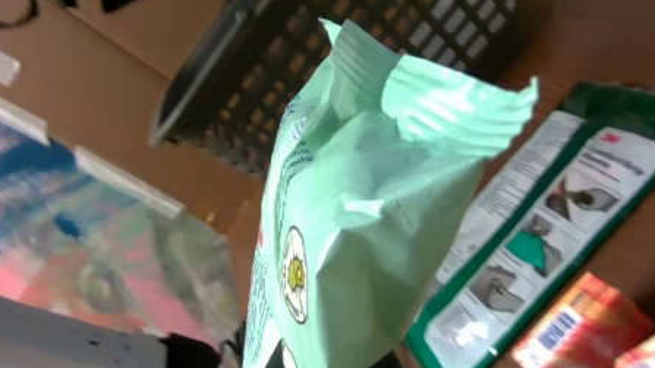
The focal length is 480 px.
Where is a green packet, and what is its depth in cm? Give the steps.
Location: (617, 135)
Endpoints: (416, 353), (653, 95)
Size in pixels = √((653 − 416)² + (353 − 95)²) = 350 px
Real size ≈ 29.6 cm
Distance = focal length × real size / size in pixels = 480 × 29.6 / 350 = 40.6 cm
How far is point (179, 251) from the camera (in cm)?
102.9
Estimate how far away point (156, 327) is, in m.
1.06
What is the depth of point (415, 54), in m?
0.52
